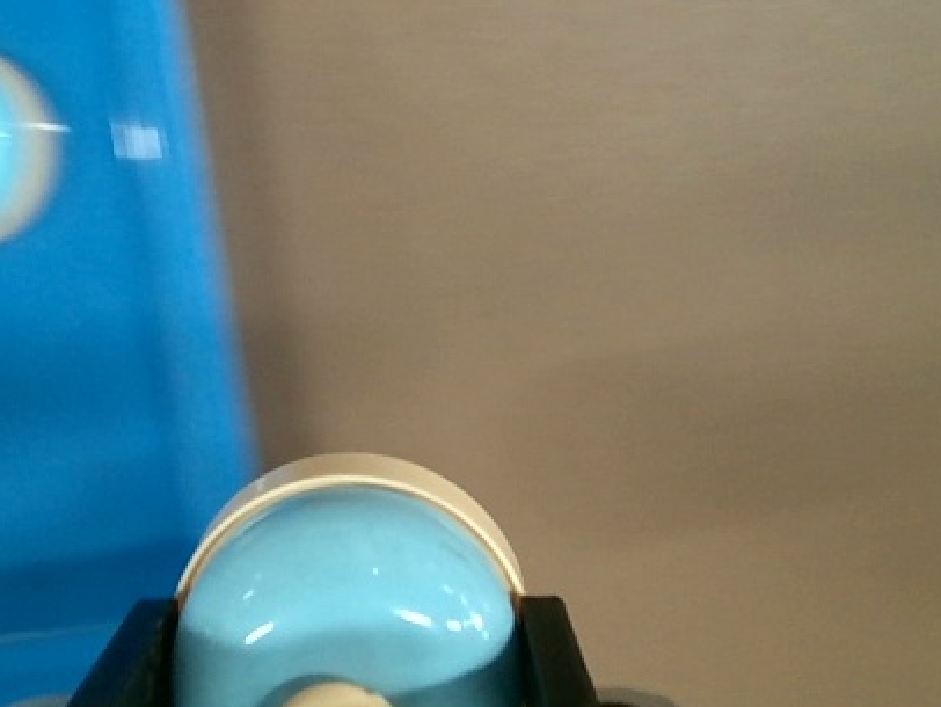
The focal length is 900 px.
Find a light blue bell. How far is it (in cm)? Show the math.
Position in the image: (346, 640)
Edge pixels: (174, 658), (518, 658)
Size in the image = 518 - 174 = 344 px
True size: about 5.2 cm
Depth = focal length * true size / size in the image = 900 * 5.2 / 344 = 13.6 cm
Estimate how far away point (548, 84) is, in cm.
28.3
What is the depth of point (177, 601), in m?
0.153
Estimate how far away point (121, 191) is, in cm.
28.0
